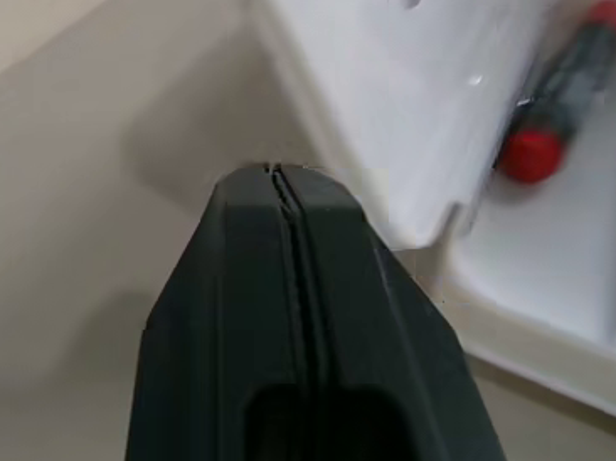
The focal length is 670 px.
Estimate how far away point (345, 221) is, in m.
0.074
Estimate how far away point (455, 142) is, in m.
0.186
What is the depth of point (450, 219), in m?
0.158
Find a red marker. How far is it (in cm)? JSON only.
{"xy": [542, 132], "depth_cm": 19.1}
